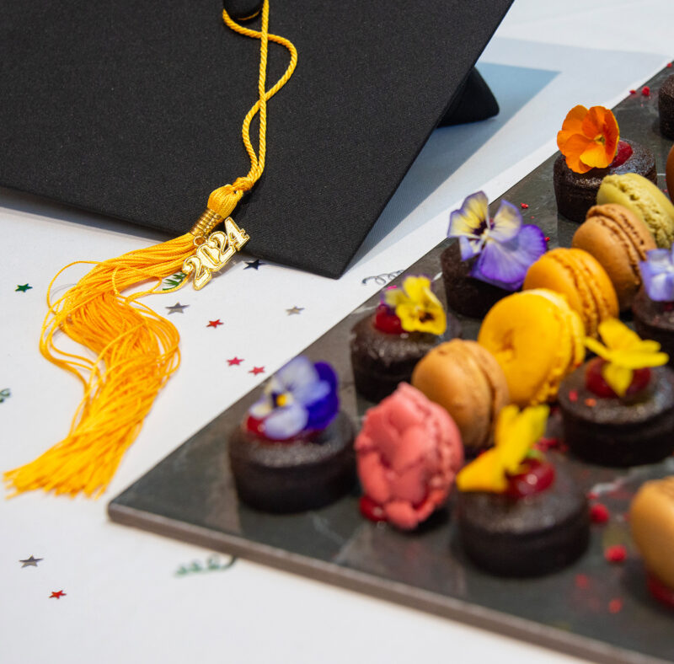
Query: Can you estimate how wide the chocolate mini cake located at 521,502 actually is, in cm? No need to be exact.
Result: About 4 cm.
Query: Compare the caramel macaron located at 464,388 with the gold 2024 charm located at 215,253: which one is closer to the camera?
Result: The caramel macaron.
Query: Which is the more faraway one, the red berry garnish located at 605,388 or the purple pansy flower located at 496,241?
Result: The purple pansy flower.
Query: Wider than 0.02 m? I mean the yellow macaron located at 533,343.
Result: Yes.
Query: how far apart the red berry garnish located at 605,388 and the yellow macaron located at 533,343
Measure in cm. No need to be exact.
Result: About 3 cm.
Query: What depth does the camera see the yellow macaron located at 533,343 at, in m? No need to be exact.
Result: About 0.49 m.
